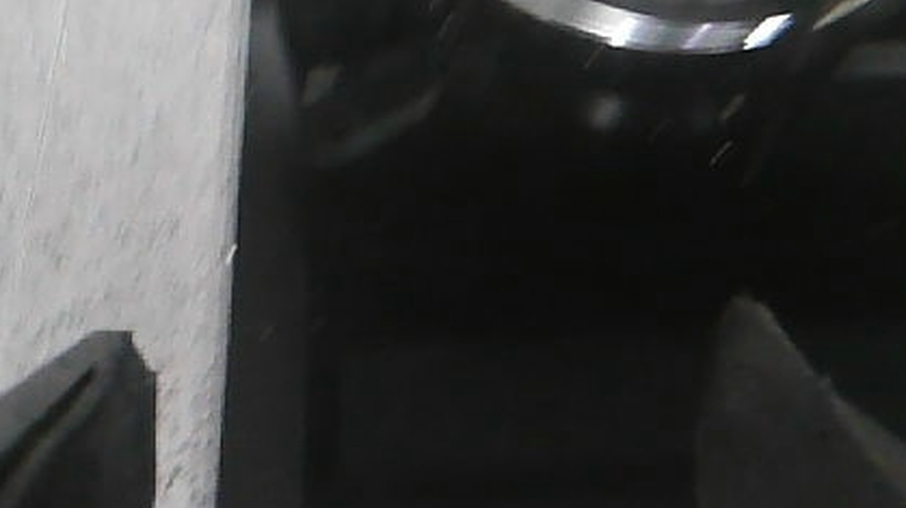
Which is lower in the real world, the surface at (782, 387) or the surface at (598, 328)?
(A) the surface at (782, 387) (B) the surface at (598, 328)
(B)

